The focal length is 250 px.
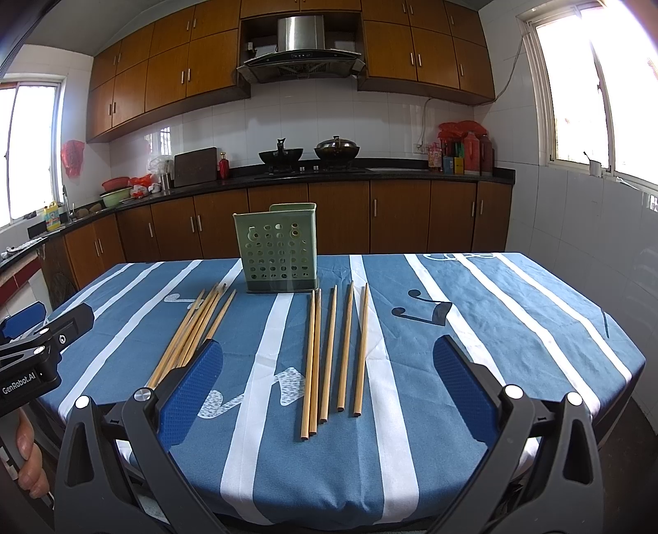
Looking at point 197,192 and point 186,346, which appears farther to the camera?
point 197,192

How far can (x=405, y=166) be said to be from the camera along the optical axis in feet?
6.52

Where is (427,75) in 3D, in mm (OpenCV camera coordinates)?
(730, -1416, 1377)

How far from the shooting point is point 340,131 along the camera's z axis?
1.87m

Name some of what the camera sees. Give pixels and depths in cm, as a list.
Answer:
- green perforated utensil holder (276, 257): 41.4 cm

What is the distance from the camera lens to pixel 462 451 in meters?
0.16

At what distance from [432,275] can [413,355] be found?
0.802 feet

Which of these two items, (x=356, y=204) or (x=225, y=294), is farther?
(x=356, y=204)

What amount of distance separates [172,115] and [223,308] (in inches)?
88.40

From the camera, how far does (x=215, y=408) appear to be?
21.0 centimetres

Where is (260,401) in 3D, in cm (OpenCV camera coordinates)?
(-6.9, 13.6, 22.5)

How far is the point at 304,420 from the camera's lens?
20.2 cm

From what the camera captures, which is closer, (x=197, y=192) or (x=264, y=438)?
(x=264, y=438)

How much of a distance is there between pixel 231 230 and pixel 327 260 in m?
1.20

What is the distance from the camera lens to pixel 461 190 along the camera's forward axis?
1.53 m

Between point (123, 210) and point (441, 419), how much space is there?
2139 mm

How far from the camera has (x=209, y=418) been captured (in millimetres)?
197

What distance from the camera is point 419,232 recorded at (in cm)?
163.8
